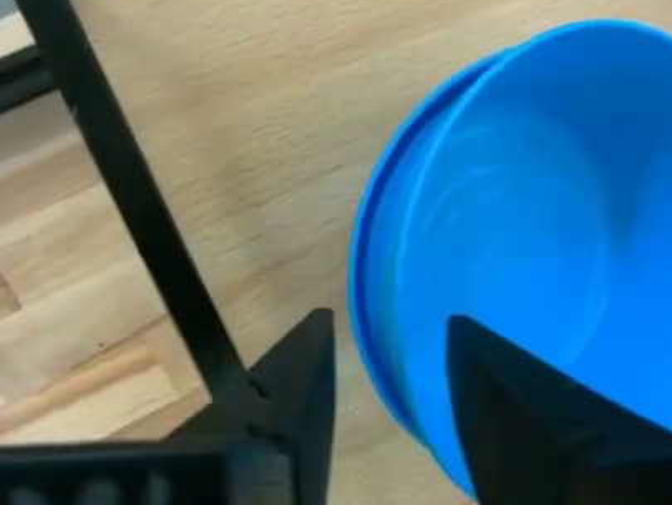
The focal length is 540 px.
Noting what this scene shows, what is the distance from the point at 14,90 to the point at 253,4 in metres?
0.18

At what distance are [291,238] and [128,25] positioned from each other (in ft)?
0.26

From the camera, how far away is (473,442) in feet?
0.29

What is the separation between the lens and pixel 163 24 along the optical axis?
15.6 centimetres

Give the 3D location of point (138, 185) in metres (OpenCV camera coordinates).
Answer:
(-0.048, -0.016, 0.132)

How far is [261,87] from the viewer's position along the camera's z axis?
164mm

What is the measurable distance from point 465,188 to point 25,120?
0.25 metres

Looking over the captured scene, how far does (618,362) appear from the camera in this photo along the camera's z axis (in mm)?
157

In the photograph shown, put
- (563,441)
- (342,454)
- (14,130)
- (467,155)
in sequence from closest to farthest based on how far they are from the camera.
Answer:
(563,441), (467,155), (342,454), (14,130)

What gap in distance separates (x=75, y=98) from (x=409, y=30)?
3.99 inches

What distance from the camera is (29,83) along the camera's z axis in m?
0.28

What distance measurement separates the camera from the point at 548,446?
64 millimetres

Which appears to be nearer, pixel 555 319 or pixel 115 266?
pixel 555 319

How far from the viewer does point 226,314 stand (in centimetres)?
17.1

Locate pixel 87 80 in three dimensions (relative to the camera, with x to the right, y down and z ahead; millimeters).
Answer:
(-58, -40, 125)

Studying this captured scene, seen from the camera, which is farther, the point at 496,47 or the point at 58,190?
the point at 58,190

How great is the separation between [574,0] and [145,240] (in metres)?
0.16

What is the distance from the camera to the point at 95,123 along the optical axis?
0.13 metres

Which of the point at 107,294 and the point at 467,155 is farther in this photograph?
the point at 107,294

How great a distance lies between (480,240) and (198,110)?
92mm

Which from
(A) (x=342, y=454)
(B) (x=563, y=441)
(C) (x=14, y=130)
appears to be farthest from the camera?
(C) (x=14, y=130)

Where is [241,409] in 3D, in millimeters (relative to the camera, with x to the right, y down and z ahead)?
(-12, 19, 67)

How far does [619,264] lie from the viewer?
163mm
